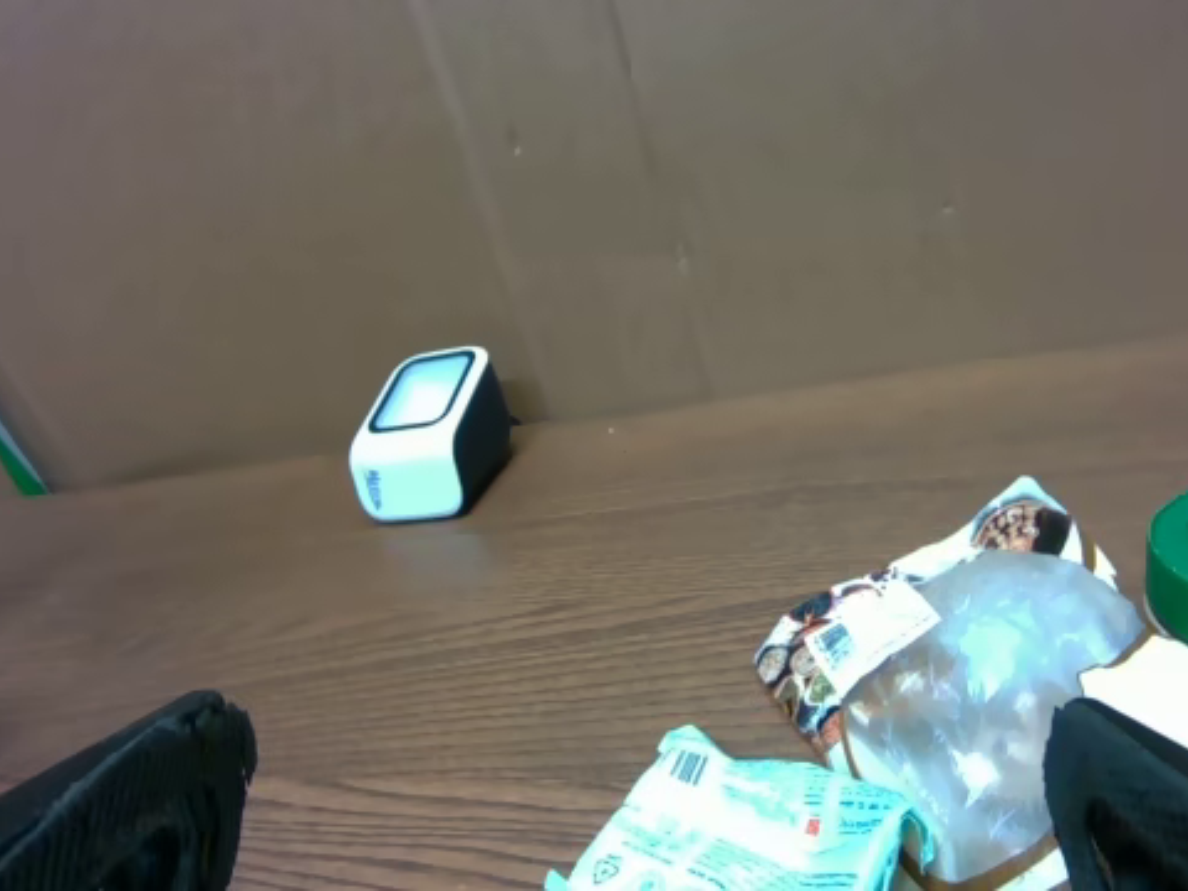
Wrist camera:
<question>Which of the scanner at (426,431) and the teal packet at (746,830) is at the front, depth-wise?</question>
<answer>It's the teal packet.</answer>
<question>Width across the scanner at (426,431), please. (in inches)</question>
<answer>Roughly 4.7 in.</answer>
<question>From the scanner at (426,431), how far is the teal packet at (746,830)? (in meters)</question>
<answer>Straight line: 0.382 m.</answer>
